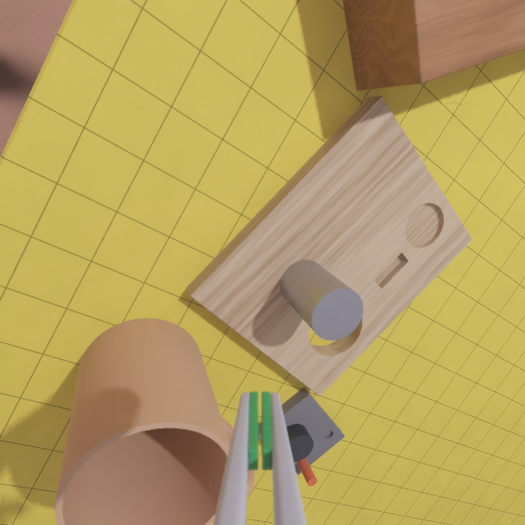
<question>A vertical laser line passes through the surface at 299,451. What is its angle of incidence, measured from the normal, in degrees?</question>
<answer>0 degrees</answer>
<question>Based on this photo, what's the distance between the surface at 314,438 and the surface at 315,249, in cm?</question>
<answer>17.4 centimeters</answer>
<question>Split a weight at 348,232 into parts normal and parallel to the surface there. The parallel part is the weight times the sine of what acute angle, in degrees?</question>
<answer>0 degrees</answer>
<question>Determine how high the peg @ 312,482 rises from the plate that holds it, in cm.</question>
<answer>2.2 centimeters</answer>
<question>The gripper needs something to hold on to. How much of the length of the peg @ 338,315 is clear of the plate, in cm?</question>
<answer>5.1 centimeters</answer>
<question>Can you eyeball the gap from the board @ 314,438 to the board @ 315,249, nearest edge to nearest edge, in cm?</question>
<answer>0.5 centimeters</answer>
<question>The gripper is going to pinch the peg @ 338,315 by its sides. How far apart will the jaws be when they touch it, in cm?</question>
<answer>3.4 centimeters</answer>
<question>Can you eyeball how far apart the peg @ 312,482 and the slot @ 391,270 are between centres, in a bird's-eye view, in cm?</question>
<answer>18.5 centimeters</answer>
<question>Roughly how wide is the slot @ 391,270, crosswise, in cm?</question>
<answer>1.1 centimeters</answer>
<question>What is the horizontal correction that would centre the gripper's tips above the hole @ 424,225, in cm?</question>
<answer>17.7 centimeters</answer>
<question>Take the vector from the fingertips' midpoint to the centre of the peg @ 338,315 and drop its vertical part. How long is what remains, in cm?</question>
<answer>8.6 centimeters</answer>
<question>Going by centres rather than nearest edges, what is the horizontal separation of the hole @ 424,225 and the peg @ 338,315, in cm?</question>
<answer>10.3 centimeters</answer>
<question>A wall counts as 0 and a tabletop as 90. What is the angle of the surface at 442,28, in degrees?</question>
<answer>90 degrees</answer>
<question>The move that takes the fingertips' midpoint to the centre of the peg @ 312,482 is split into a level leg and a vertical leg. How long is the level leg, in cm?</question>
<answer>22.5 centimeters</answer>
